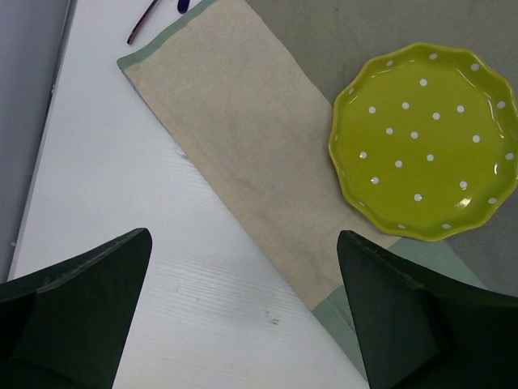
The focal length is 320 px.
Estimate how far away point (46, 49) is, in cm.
35.4
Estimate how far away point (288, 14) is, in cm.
33.4
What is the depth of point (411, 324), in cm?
7.9
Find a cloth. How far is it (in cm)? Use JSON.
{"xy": [259, 155], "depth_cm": 33.2}
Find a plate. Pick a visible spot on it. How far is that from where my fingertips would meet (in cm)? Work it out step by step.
Where the fingertips would meet: at (244, 235), depth ≈ 14.9 cm
Plate: at (425, 142), depth ≈ 32.5 cm
Ahead = object depth − fingertip depth = 32.5 − 14.9 = 17.6 cm
Right of the fingertips ≈ 18.1 cm
Down from the fingertips ≈ -7.6 cm
Total distance = √(ahead² + right² + down²) = √(17.6² + 18.1² + (-7.6)²) = 26.4 cm
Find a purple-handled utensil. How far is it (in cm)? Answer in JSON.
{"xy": [140, 24], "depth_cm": 33.8}
